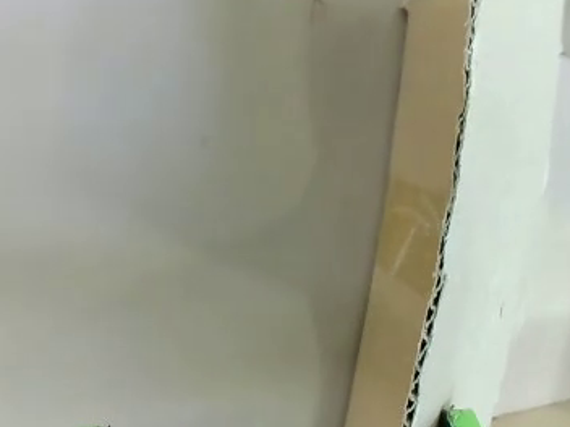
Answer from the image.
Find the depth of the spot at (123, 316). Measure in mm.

About 263 mm

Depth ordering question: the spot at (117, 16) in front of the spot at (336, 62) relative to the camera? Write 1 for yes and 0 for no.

1

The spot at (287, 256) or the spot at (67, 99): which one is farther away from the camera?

The spot at (287, 256)

